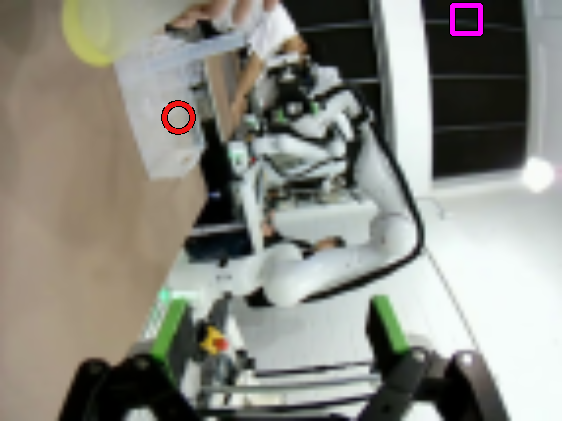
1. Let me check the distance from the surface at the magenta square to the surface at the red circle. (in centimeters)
449.9 cm.
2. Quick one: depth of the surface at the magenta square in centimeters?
321.9 cm.
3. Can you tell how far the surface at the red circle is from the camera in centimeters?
72.3 cm.
